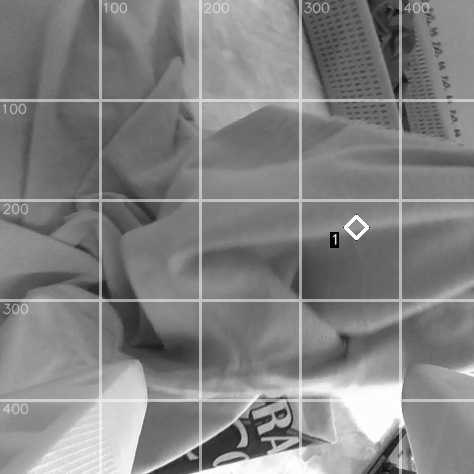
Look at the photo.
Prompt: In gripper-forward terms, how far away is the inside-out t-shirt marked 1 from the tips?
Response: 0.048 m

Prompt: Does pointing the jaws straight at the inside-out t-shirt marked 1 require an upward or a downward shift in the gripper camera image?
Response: up

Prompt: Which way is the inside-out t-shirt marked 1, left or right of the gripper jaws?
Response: right

